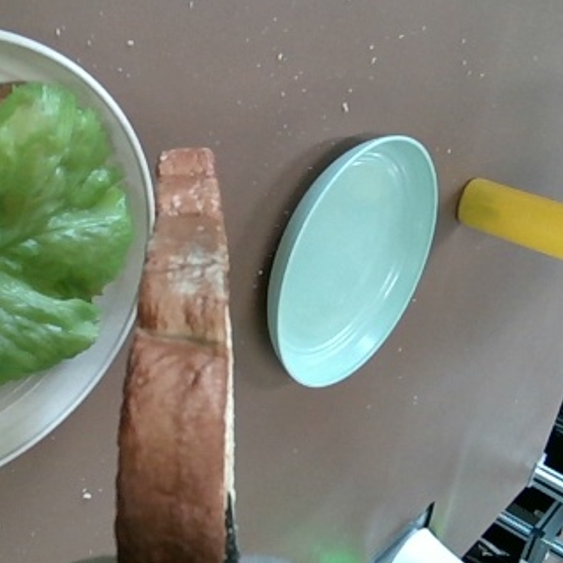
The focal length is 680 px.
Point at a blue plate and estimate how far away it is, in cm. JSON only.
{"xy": [352, 254], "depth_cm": 54.4}
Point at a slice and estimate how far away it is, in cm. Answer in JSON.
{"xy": [176, 417], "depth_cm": 11.6}
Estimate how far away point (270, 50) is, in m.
0.402
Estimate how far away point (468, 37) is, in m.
0.572
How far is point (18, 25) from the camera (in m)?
0.286
